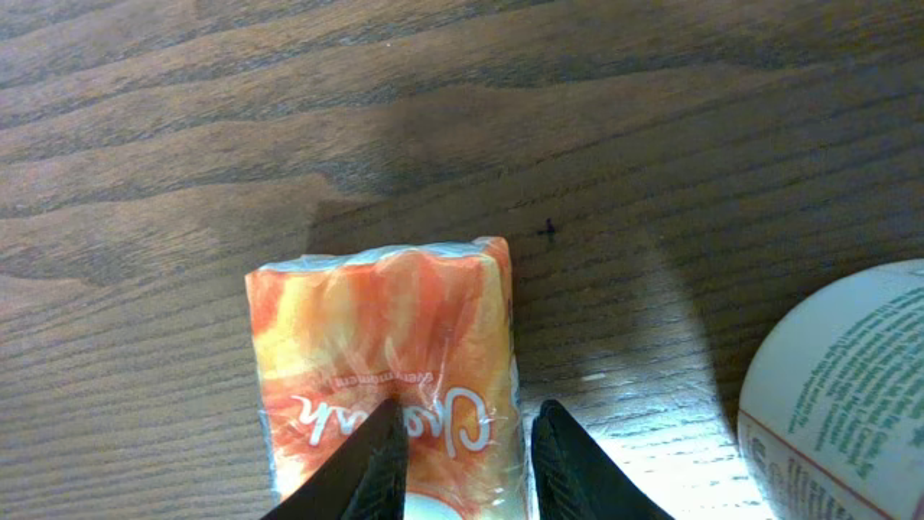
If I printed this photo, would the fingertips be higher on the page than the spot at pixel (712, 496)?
yes

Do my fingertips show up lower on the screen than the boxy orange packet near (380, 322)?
yes

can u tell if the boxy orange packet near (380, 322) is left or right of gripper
left

